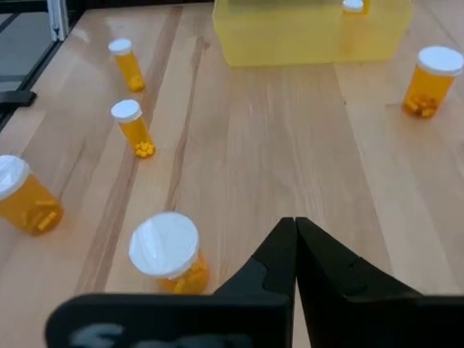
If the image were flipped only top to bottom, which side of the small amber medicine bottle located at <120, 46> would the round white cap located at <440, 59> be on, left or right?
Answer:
Right.
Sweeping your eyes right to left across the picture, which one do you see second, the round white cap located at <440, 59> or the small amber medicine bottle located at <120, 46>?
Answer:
The small amber medicine bottle.
